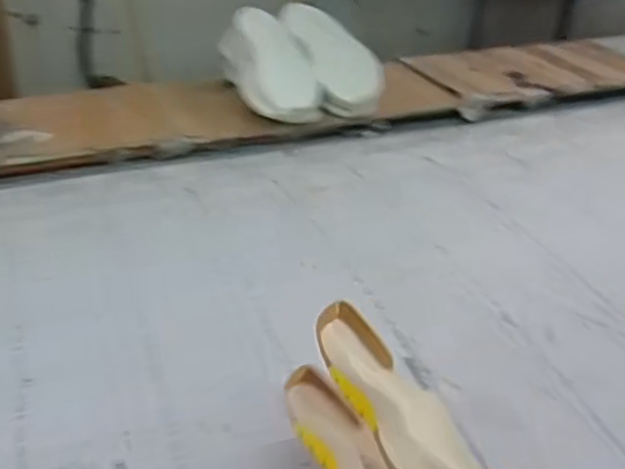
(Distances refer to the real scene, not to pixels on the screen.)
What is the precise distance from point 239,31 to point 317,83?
0.626 feet

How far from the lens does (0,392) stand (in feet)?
2.174

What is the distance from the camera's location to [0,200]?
3.140ft

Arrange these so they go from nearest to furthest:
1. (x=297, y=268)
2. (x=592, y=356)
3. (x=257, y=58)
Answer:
1. (x=592, y=356)
2. (x=297, y=268)
3. (x=257, y=58)

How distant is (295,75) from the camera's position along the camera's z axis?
4.049ft

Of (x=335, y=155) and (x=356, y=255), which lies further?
(x=335, y=155)

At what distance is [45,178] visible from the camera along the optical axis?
3.355ft

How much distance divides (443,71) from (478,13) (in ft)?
4.701

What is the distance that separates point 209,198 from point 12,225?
0.876 ft

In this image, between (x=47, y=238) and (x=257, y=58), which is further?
(x=257, y=58)

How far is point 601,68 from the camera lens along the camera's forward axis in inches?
57.63

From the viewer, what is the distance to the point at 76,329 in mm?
756

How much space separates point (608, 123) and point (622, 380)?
714 mm

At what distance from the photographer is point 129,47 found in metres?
2.370

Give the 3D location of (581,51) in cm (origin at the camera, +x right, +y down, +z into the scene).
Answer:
(55.6, -38.0, 152.1)

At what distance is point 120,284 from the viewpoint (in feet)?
2.800

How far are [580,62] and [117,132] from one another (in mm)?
941

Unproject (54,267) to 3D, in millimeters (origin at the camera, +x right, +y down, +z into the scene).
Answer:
(-316, 40, 870)

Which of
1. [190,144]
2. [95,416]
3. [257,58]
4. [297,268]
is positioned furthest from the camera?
[257,58]

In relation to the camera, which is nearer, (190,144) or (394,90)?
(190,144)

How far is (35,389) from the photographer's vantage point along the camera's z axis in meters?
0.667

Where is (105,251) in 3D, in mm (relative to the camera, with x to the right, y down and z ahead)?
(-265, 21, 911)

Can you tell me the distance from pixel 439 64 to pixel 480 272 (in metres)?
0.678
